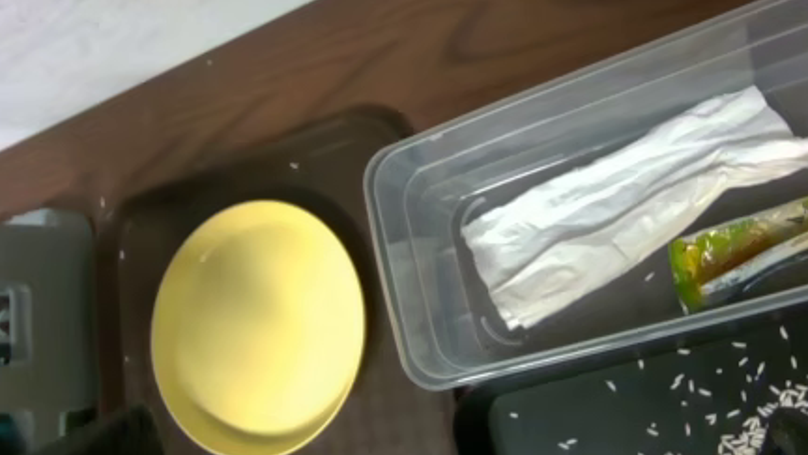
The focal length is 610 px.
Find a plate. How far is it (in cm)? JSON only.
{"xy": [260, 317], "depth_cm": 45.8}
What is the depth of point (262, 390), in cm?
44.7
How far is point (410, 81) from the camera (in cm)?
45.1
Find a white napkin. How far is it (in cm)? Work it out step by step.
Location: (556, 242)
Edges: (485, 282), (782, 120)
Size in the image = sqrt((782 - 485)^2 + (282 - 120)^2) = 338 px
Physical size ≈ 19.8 cm
Distance = focal length * physical size / size in the image = 610 * 19.8 / 338 = 35.7 cm
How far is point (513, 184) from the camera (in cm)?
40.5
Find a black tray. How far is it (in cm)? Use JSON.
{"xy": [547, 407], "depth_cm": 37.8}
